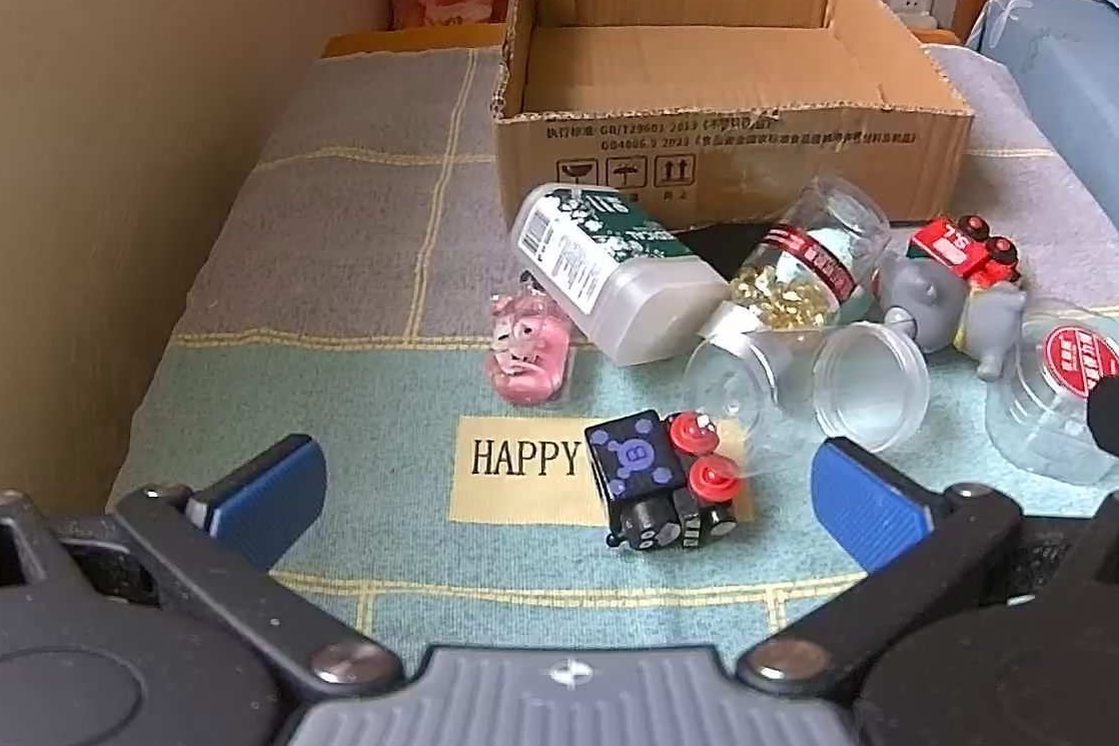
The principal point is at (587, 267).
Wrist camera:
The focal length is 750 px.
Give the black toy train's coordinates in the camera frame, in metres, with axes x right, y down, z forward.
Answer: (0.034, 0.079, 0.260)
